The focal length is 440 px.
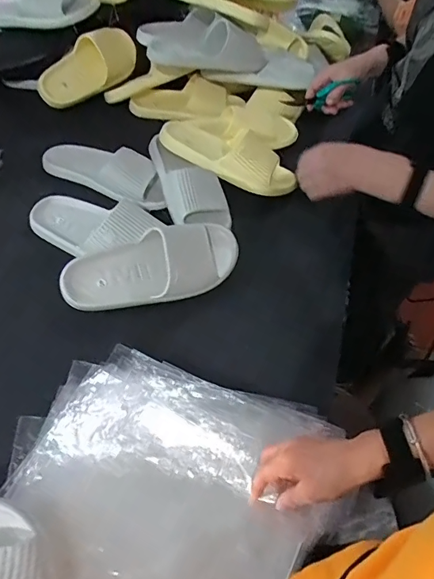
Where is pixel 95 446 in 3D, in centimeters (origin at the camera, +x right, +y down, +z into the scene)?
(-13.4, 17.4, 48.7)

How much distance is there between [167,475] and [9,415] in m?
0.22

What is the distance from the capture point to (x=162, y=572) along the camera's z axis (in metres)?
0.44

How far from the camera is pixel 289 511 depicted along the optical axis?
18.50 inches

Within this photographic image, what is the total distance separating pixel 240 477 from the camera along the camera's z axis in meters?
0.49

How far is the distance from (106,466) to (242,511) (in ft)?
0.51

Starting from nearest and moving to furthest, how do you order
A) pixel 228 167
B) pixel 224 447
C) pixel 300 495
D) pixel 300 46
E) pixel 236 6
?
pixel 300 495 → pixel 224 447 → pixel 228 167 → pixel 236 6 → pixel 300 46

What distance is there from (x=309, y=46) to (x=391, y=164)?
1.917 ft

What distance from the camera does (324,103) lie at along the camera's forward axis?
0.85m

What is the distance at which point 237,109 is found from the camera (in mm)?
891

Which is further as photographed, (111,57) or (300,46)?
(300,46)

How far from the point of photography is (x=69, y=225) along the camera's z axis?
734 mm

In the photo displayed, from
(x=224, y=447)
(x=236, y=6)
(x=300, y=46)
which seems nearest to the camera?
(x=224, y=447)

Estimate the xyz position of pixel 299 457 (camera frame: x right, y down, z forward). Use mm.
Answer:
(84, 171, 447)

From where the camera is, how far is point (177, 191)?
28.99 inches

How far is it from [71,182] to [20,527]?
0.59 metres

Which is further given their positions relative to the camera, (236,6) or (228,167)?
(236,6)

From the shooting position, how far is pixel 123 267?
0.64m

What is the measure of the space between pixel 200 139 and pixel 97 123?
0.848ft

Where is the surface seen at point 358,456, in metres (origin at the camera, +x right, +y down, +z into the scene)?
(0.134, 0.158, 0.416)

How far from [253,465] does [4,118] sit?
858 mm

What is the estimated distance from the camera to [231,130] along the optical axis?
87.6 centimetres

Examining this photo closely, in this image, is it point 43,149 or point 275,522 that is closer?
point 275,522
